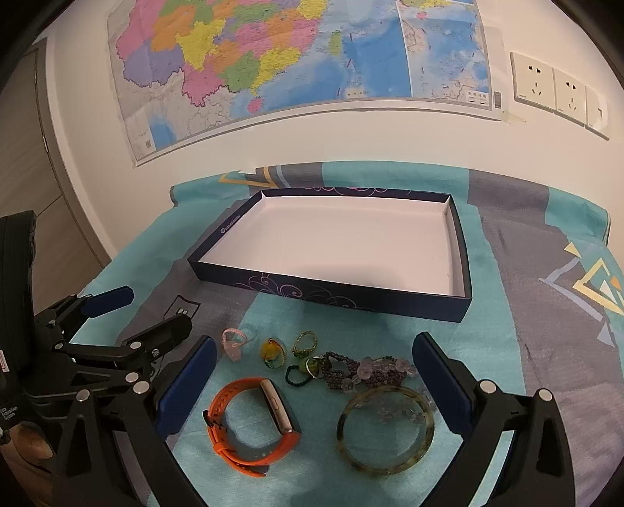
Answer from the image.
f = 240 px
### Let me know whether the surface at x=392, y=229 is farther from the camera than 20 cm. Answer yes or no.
Yes.

